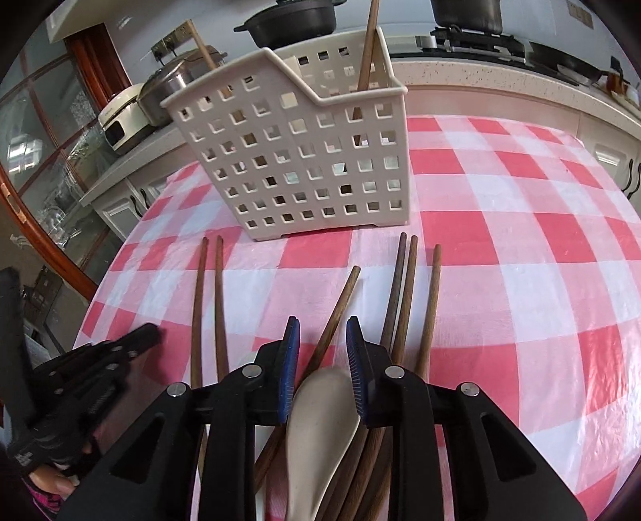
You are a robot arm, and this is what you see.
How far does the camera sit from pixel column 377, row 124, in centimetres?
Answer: The depth is 12.3 cm.
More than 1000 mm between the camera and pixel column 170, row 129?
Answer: No
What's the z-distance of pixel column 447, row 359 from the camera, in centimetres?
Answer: About 11.9 cm.
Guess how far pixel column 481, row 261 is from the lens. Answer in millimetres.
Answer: About 149 mm.
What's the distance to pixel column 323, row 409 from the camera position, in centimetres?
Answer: Looks like 10.5 cm.
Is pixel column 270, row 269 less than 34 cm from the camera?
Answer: Yes
